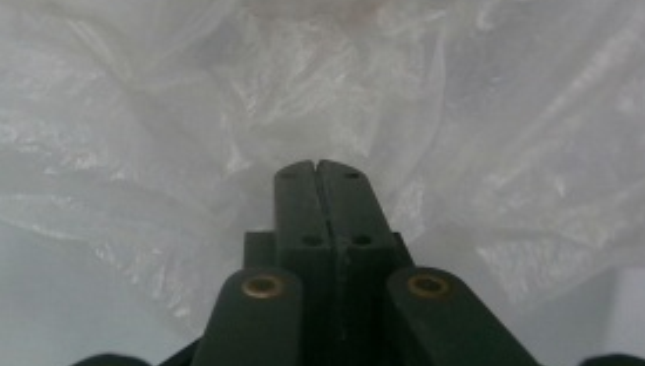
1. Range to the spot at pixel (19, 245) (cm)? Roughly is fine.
13 cm
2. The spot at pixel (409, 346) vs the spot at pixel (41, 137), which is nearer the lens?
the spot at pixel (409, 346)
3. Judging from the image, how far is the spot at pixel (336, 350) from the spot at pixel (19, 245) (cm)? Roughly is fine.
9 cm
